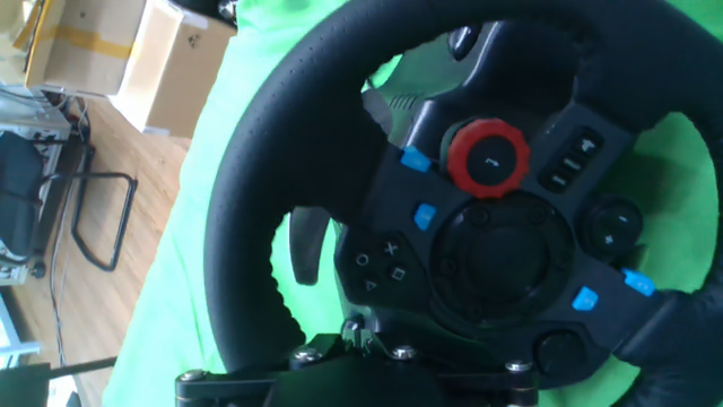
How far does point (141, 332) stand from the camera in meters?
0.74

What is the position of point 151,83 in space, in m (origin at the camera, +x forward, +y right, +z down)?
(1.645, -0.684, -0.370)

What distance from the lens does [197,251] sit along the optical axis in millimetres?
661

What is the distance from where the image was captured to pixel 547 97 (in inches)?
10.83

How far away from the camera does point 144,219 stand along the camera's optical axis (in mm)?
2576

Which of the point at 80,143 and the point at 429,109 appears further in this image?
the point at 80,143

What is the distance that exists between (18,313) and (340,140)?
13.797 ft

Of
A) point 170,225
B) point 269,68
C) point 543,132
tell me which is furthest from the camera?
point 170,225

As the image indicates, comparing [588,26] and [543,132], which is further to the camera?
[543,132]

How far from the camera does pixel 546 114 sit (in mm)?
256

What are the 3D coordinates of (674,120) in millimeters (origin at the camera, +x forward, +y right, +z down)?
(343, 207, -52)

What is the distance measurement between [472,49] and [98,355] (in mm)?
3087

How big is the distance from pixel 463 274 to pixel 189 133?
172.3 cm

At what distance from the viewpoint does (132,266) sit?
2.63 metres

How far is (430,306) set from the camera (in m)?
0.25

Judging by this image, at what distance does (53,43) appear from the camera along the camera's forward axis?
60.38 inches

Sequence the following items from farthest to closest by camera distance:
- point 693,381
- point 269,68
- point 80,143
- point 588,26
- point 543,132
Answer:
point 80,143
point 269,68
point 693,381
point 543,132
point 588,26

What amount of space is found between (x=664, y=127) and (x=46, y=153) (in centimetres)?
317.5

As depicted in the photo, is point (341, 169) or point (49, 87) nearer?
point (341, 169)

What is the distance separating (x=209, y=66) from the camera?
1702 millimetres

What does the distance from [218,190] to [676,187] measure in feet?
0.98

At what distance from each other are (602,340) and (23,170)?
2.59 m

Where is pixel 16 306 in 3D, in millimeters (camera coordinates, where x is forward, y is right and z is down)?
(3578, -2438, 757)
